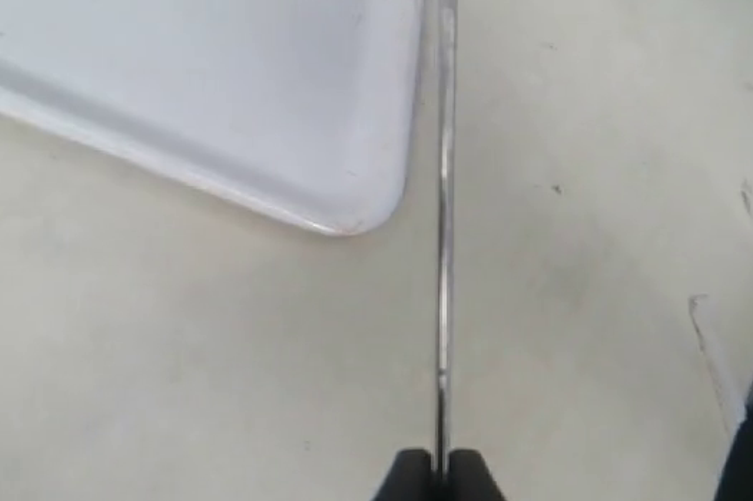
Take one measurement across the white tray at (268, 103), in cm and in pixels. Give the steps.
Actual size ≈ 12.5 cm
Edge pixels: (17, 117), (411, 117)
Apparent size = 411 − 17 = 394 px
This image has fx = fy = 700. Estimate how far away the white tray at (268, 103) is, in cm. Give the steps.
Depth = focal length × actual size / apparent size = 700 × 12.5 / 394 = 22.2 cm
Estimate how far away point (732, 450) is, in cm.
34.2
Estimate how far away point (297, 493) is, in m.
0.204
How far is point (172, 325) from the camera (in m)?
0.193
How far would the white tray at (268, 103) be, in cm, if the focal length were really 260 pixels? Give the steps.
Depth = focal length × actual size / apparent size = 260 × 12.5 / 394 = 8.2 cm
